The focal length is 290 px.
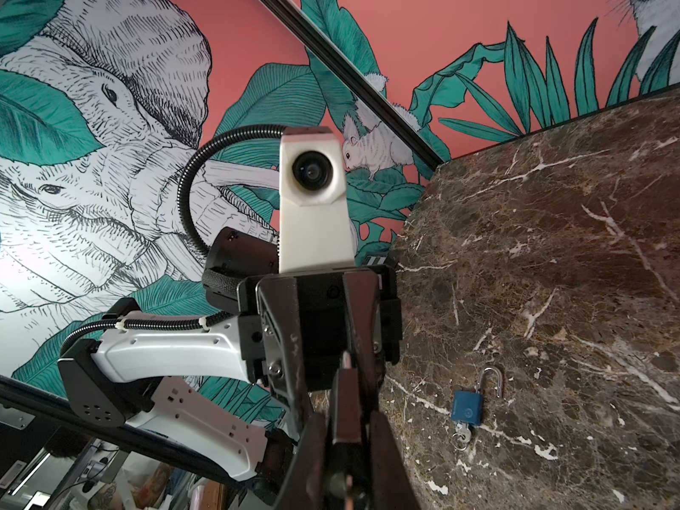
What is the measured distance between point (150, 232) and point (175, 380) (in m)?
0.41

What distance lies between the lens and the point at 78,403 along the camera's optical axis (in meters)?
0.32

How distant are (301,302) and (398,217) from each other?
73.9 centimetres

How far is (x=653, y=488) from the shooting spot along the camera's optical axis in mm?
209

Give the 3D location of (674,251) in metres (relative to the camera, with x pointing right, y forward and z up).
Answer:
(0.333, 0.280, 0.003)

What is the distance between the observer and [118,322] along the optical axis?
330 mm

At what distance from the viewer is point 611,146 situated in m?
0.40

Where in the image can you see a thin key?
[347,359]

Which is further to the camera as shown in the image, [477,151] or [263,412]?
[263,412]

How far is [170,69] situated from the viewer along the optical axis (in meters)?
0.67

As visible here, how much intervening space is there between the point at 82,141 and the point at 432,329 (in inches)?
31.49

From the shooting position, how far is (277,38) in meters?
0.74

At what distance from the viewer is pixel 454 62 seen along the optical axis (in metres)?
0.59

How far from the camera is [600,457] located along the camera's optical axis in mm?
241

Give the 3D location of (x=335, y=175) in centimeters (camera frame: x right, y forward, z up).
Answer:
(-0.3, 16.1, 4.1)

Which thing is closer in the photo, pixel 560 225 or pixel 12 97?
pixel 560 225

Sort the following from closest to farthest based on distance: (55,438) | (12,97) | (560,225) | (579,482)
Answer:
(579,482) → (560,225) → (12,97) → (55,438)

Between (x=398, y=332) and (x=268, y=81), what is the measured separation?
746 mm
